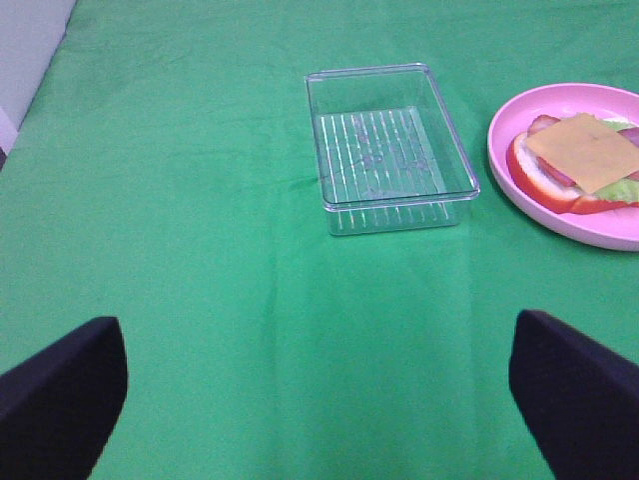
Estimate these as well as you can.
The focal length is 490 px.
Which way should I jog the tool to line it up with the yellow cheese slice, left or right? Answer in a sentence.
The side of the gripper that the yellow cheese slice is on is the right.

